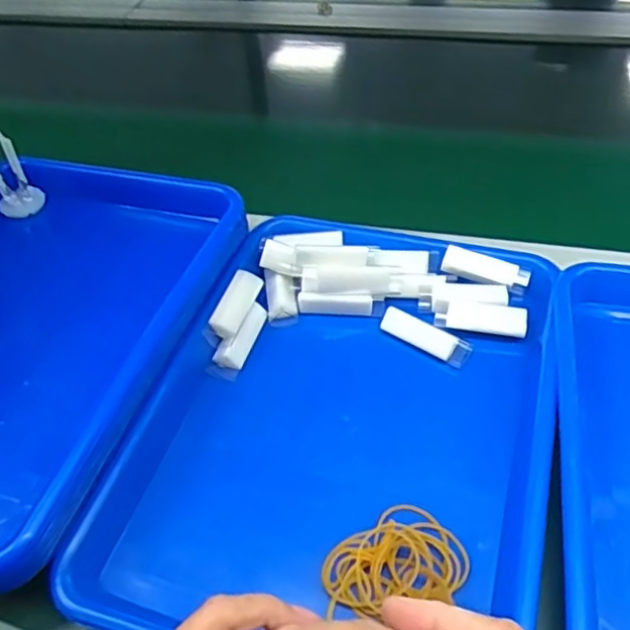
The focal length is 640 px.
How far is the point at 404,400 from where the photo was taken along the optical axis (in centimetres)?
42.9

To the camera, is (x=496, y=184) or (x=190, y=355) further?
(x=496, y=184)

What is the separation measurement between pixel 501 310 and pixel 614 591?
19.2 cm

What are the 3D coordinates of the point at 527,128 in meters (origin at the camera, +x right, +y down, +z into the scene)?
(0.757, -0.664, 2.259)

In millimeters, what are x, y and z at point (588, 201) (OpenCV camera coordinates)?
(1019, -425, 2365)

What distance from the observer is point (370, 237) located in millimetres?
504

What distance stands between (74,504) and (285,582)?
0.129 m

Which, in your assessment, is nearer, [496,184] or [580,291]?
[580,291]

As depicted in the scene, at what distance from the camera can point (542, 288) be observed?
45.9 cm

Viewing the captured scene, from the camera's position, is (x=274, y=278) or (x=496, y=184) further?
(x=496, y=184)

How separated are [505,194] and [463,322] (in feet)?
6.780

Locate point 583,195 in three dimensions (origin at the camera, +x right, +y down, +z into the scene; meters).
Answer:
(0.996, -0.446, 2.356)

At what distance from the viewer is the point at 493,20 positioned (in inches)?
60.90

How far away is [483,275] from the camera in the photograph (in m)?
0.476

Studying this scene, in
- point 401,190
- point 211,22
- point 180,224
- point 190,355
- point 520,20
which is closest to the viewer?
point 190,355

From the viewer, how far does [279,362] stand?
1.501 feet

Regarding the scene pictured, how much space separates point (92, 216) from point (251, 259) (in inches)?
6.51

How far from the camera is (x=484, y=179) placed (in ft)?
7.747

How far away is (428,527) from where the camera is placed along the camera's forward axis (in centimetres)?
36.4

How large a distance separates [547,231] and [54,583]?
2.396 metres

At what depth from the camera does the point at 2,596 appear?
13.13 inches

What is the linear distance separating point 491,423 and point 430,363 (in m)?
0.059

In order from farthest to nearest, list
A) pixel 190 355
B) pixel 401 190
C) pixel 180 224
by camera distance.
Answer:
pixel 401 190 > pixel 180 224 > pixel 190 355
